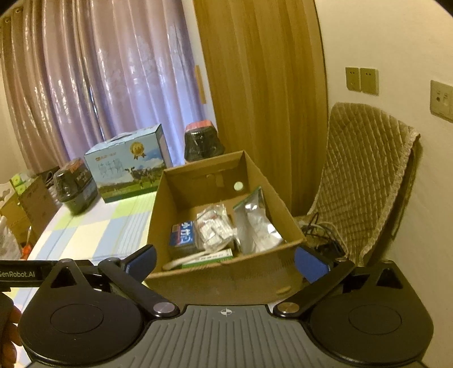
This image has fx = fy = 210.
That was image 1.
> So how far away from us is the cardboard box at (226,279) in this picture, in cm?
25.6
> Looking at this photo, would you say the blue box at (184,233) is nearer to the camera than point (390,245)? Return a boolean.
True
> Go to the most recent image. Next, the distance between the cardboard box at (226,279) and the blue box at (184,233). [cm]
17.0
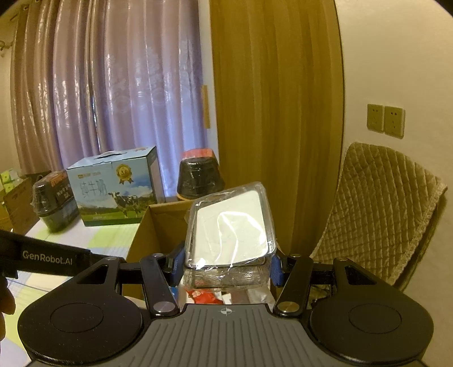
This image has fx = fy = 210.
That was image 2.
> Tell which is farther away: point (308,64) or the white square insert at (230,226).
point (308,64)
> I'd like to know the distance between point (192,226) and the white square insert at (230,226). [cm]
2.8
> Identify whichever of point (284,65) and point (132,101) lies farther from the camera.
point (132,101)
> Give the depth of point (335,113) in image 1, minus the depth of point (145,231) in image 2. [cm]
31.4
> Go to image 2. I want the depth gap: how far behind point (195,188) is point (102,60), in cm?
61.1
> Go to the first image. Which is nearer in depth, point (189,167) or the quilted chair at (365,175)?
point (189,167)
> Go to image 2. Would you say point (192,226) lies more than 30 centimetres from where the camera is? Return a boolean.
False
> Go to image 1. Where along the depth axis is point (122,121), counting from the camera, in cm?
142.7
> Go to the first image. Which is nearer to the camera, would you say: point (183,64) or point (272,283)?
point (272,283)
